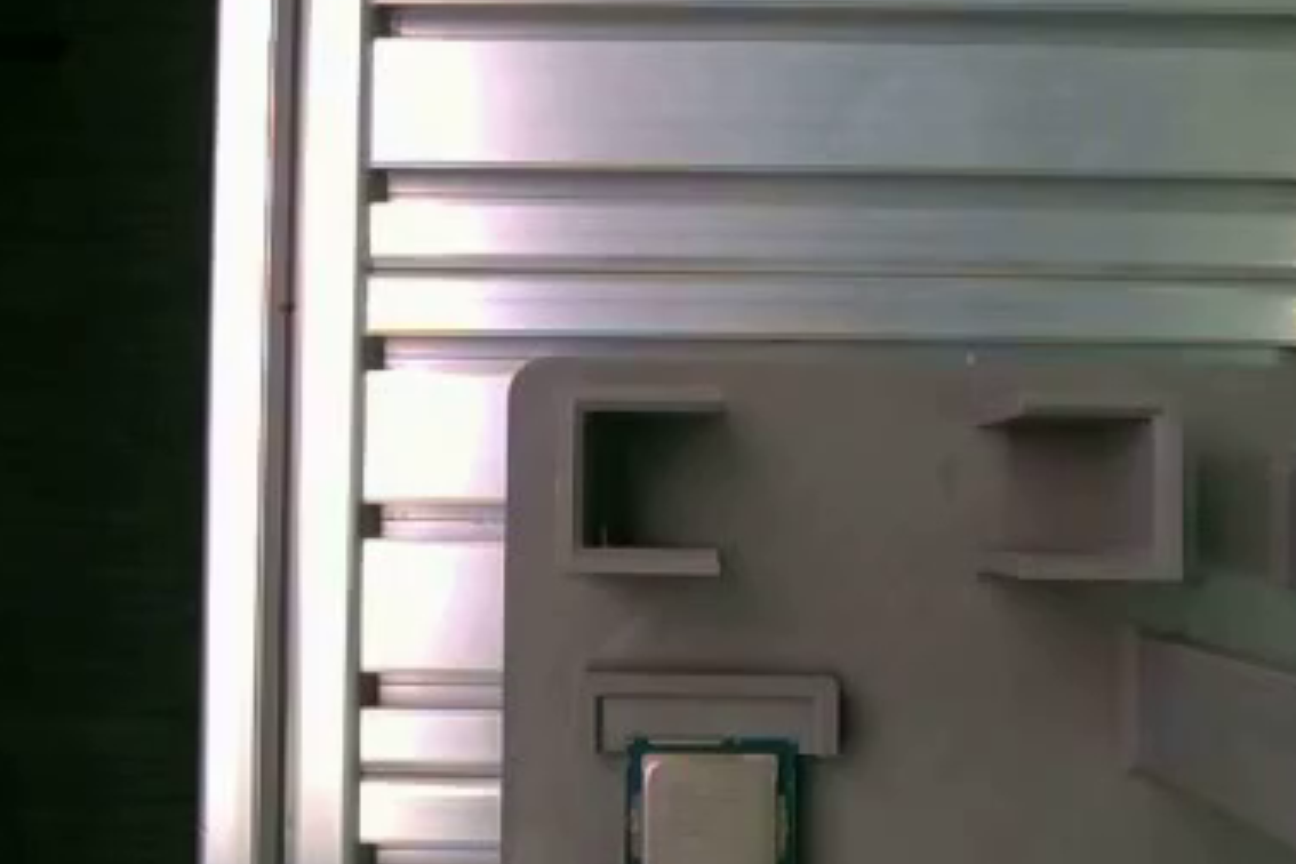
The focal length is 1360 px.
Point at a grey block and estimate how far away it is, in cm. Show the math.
Position in the image: (639, 701)
Opposite edges: (594, 711), (837, 715)
Apparent size = √((837 - 594)² + (715 - 711)²) = 243 px
True size ≈ 5.4 cm
Distance = focal length · true size / apparent size = 1360 · 5.4 / 243 = 30.2 cm
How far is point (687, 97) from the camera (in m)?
0.323
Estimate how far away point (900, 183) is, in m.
0.323
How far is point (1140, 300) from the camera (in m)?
0.320
